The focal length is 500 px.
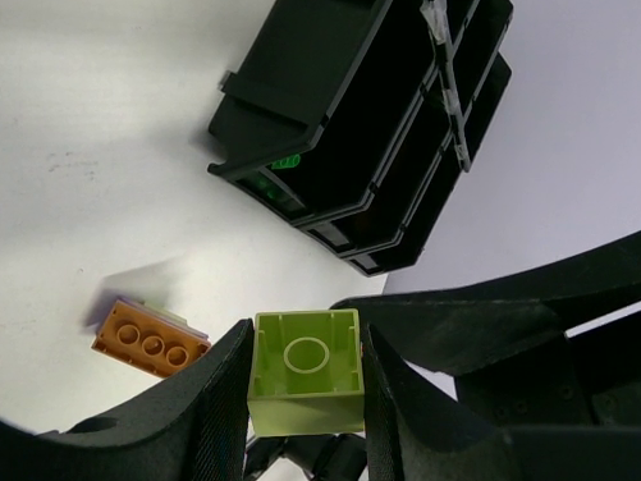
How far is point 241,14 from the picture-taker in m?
0.320

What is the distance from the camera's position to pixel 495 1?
52.1 cm

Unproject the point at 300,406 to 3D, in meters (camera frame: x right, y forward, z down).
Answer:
(-0.005, 0.125, 0.042)

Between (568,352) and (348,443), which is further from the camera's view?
(348,443)

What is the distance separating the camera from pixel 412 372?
3.87 inches

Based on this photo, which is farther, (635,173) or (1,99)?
(635,173)

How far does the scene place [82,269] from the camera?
291mm

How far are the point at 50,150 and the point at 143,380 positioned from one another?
0.203 m

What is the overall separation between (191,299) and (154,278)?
0.052 metres

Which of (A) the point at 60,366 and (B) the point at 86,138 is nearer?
(B) the point at 86,138

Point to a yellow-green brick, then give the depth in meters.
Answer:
(306, 370), 0.135 meters

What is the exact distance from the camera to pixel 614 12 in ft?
1.919

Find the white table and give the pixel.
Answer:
(36, 111)

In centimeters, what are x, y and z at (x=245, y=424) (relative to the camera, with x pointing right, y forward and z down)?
(-1.9, 12.3, 4.6)

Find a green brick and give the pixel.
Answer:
[283,163]

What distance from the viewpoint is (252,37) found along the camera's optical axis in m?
0.336

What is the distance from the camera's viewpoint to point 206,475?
87mm

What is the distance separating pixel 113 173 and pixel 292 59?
0.129m

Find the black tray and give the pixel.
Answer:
(292, 35)

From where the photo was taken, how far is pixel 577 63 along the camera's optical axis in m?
0.619

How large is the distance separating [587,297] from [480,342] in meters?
0.040
